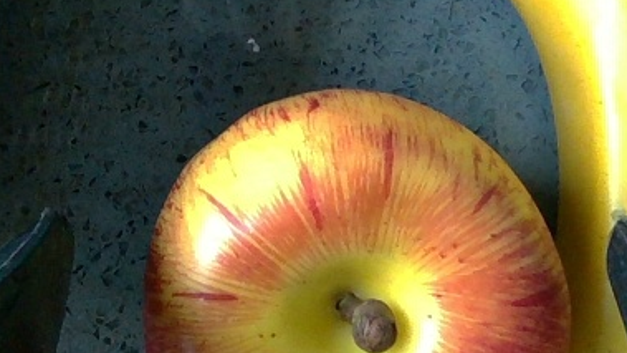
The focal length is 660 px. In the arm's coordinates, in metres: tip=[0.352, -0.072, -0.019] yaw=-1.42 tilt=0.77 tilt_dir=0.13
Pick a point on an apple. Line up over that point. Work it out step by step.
Apple: pixel (358, 294)
Where the gripper would land: (331, 235)
Offset right in the image ≈ 0.004 m
Offset up in the image ≈ -0.009 m
Image right, in the arm's axes = (cos(yaw), sin(yaw)) = (cos(-1.42), sin(-1.42)) = (0.150, -0.989)
Image up, in the arm's axes = (-sin(yaw), cos(yaw)) = (0.989, 0.150)
Move = offset right × image right + offset up × image up = 0.004 × (0.150, -0.989) + (-0.009) × (0.989, 0.150) = (-0.008, -0.005) m
Target = tip + move = (0.352, -0.072) + (-0.008, -0.005) = (0.344, -0.077) m
Distance to move = √((-0.008)² + (-0.005)²) = 0.009 m
Lined up to begin with (within 0.02 m)? 0.009 < 0.02, so yes
